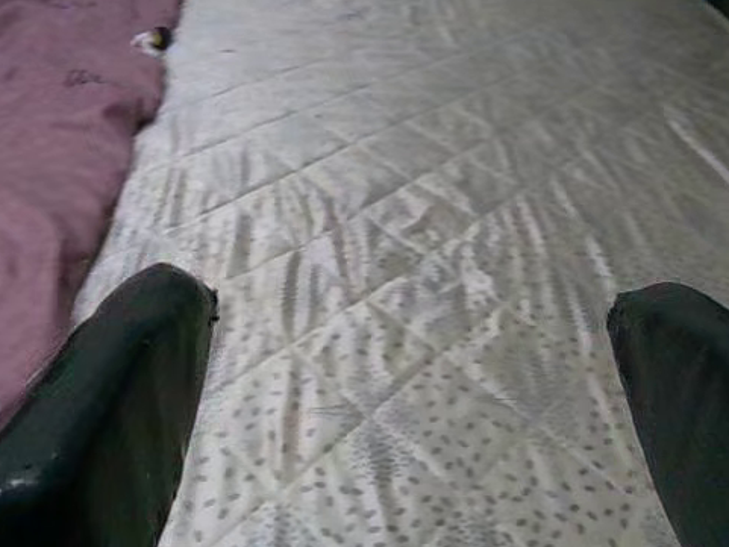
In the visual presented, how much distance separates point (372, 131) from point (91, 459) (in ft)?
2.567

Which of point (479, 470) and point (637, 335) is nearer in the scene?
point (637, 335)

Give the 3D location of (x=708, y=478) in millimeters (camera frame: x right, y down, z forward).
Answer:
(43, 25, 77)

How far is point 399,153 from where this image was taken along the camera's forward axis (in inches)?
30.95

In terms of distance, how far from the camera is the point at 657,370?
0.090 metres

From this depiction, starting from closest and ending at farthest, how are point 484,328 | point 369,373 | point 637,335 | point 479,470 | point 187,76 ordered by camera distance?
1. point 637,335
2. point 479,470
3. point 369,373
4. point 484,328
5. point 187,76

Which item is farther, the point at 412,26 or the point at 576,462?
the point at 412,26

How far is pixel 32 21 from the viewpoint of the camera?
84.8 centimetres

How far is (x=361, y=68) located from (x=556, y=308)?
1.653 feet

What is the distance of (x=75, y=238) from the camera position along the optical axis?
567 millimetres

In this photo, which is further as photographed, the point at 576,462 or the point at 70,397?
the point at 576,462

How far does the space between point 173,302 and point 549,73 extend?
1.051m

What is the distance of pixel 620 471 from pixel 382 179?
1.342 feet

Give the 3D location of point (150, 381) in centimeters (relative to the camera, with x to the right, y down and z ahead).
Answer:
(-2.6, 1.3, 7.4)

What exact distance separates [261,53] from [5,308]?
1.875 feet

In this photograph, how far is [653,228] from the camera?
0.755 metres

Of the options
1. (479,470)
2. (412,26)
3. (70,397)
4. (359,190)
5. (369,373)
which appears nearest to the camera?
(70,397)

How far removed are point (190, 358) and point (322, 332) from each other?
47.3 cm

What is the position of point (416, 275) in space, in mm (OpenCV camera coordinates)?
(52, 2, 633)

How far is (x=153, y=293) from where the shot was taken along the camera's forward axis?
3.36 inches

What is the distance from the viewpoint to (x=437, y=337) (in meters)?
0.578

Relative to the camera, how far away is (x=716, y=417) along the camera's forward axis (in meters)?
0.075

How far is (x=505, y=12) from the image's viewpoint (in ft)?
3.880
